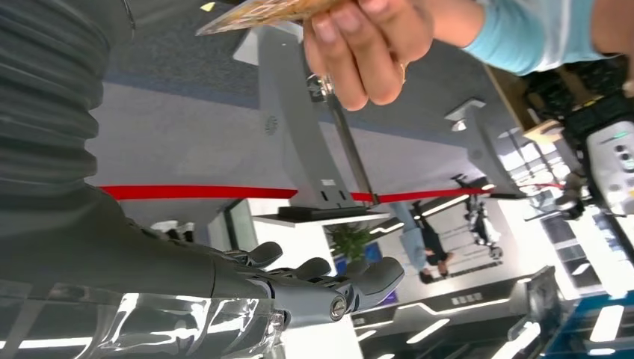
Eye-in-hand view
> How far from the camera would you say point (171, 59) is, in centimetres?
Around 162.3 cm.
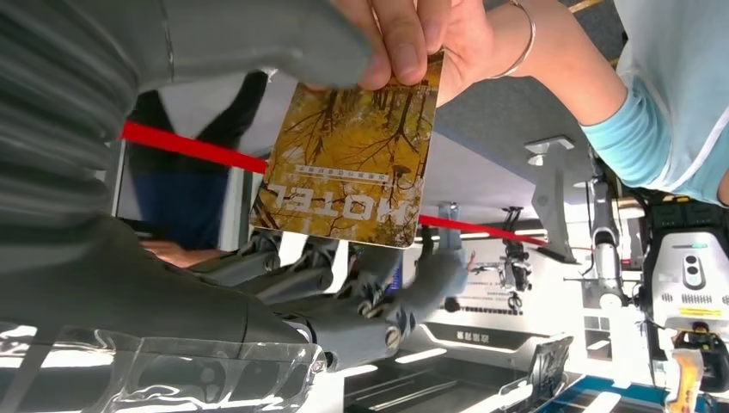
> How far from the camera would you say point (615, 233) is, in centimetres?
Around 170.0 cm.
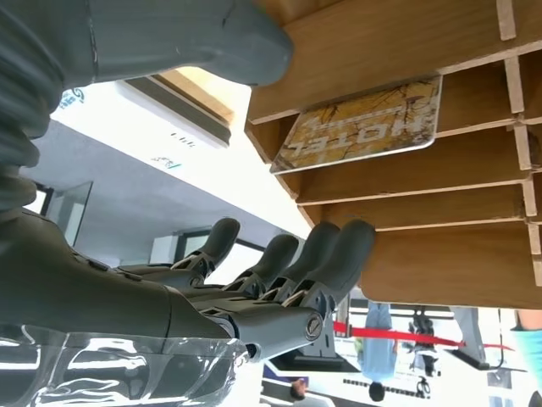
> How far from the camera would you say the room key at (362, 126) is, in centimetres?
Around 11.6 cm.
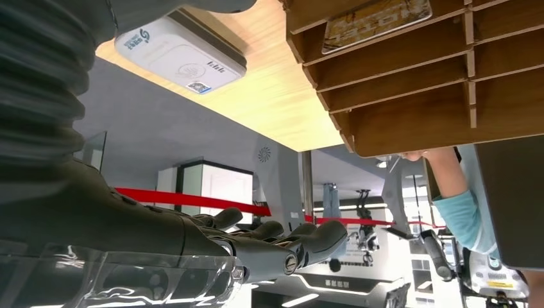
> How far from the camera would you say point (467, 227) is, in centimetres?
Around 76.7 cm.
